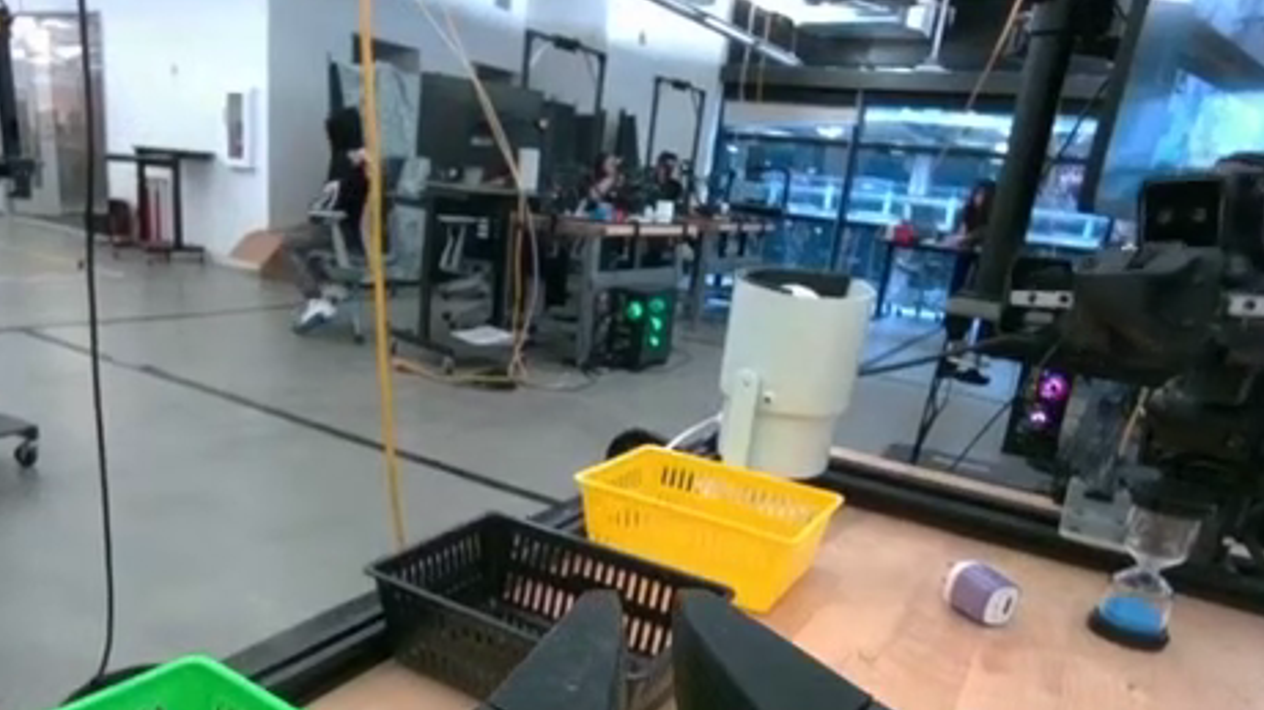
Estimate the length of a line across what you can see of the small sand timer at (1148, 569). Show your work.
True span ≈ 10.4 cm
Edges: (1124, 642), (1175, 494)
Apparent span = √((1175 - 1124)² + (642 - 494)²) = 157 px
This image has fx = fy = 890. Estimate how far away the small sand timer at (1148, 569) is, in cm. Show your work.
Depth = focal length × true span / apparent span = 890 × 10.4 / 157 = 59.0 cm
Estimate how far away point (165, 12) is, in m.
5.512
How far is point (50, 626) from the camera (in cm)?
195.5
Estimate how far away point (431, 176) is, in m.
4.152
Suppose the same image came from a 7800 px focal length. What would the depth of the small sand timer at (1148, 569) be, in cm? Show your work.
Depth = focal length × true span / apparent span = 7800 × 10.4 / 157 = 516.7 cm
